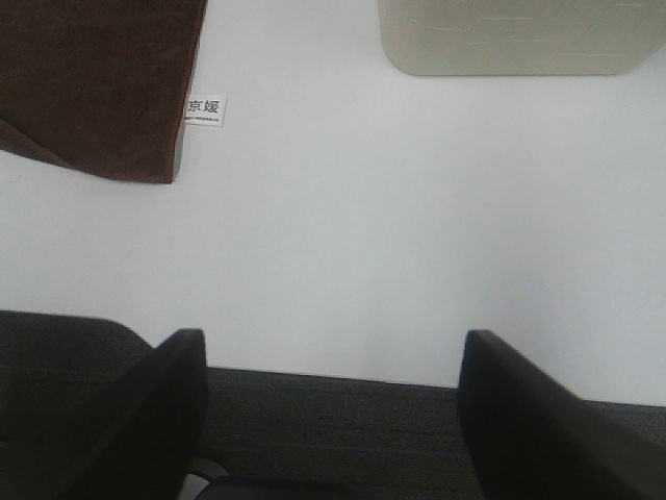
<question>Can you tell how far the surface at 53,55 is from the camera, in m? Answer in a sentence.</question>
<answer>The surface at 53,55 is at a depth of 0.396 m.</answer>
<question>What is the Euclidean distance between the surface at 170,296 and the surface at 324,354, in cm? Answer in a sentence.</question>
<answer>The 3D distance between the surface at 170,296 and the surface at 324,354 comes to 11.6 cm.</answer>
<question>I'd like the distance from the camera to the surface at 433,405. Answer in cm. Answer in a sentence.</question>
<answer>The surface at 433,405 has a depth from the camera of 37.5 cm.</answer>
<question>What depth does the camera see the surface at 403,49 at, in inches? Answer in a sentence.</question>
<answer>The surface at 403,49 sits 15.4 in from the camera.</answer>
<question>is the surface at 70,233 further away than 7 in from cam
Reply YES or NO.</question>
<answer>YES</answer>
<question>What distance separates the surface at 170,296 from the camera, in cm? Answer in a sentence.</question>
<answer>Along the camera's viewing axis, the surface at 170,296 is 36.7 cm out.</answer>
